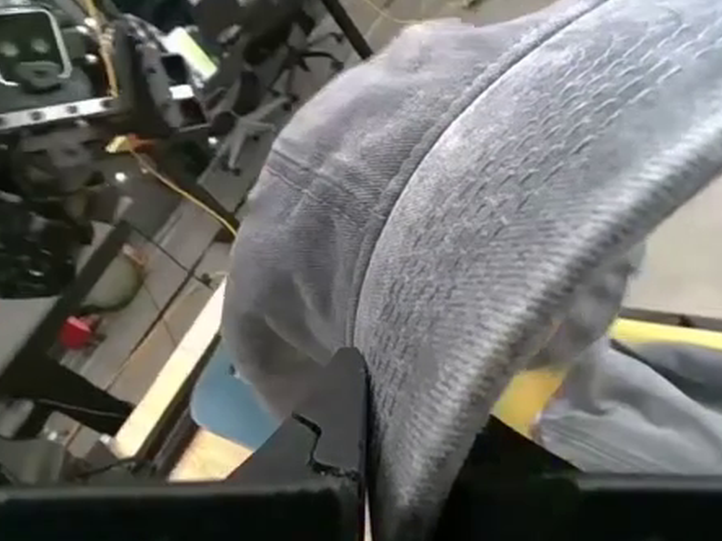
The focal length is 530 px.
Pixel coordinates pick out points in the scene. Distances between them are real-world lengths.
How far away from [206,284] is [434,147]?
2.843 metres

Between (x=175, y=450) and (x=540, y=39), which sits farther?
(x=175, y=450)

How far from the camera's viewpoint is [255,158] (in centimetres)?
358.6

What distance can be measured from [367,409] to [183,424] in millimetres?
679

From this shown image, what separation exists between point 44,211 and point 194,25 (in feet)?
8.159

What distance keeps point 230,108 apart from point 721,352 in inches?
149.61

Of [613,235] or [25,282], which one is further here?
[25,282]

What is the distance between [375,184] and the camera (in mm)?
106

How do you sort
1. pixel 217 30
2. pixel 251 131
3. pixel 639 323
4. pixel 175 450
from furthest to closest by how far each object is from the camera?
1. pixel 251 131
2. pixel 217 30
3. pixel 175 450
4. pixel 639 323

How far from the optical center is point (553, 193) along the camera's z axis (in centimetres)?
7.3

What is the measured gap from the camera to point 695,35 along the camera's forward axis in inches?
2.91

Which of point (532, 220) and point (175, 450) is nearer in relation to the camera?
point (532, 220)

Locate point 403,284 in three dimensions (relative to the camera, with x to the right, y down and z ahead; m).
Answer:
(0.007, 0.002, 0.089)

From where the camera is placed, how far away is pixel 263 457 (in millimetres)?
62

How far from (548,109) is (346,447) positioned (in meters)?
0.057

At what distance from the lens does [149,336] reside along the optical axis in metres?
2.814

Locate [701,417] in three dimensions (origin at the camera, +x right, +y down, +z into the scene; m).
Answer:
(0.186, 0.081, 0.299)

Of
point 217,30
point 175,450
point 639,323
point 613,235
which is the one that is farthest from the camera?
point 217,30

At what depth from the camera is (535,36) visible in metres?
0.092

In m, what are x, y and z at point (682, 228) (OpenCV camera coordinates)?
(0.842, -0.109, 1.438)

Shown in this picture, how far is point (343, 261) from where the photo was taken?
0.375 feet

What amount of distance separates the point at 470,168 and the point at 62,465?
66.9cm

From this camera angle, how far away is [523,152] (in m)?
0.080
